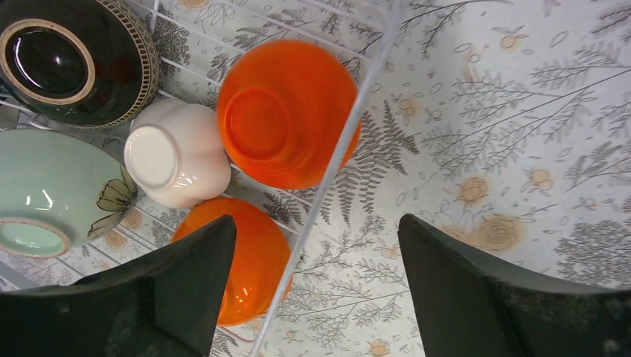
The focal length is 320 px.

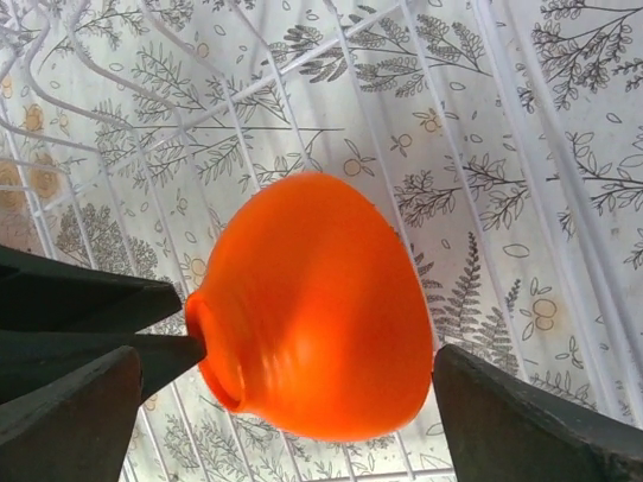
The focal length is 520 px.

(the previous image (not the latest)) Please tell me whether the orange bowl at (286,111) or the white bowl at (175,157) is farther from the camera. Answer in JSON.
{"value": "white bowl"}

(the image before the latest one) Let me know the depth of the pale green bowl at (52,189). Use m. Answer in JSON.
{"value_m": 0.24}

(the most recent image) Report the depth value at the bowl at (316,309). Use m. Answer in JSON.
{"value_m": 0.16}

